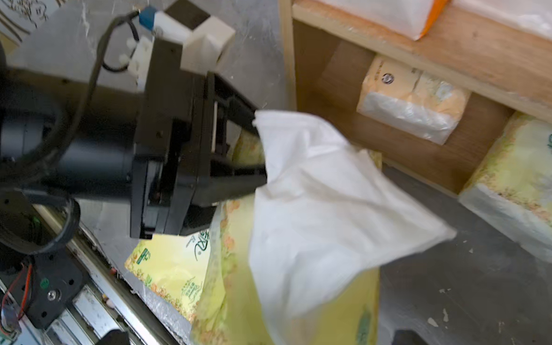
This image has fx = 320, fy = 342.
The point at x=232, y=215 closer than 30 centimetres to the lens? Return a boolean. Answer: True
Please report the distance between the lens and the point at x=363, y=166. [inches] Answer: 5.9 inches
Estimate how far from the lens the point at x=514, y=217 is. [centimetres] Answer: 28.4 centimetres
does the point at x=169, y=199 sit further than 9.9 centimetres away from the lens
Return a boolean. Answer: True
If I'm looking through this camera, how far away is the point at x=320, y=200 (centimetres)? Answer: 13.3 centimetres
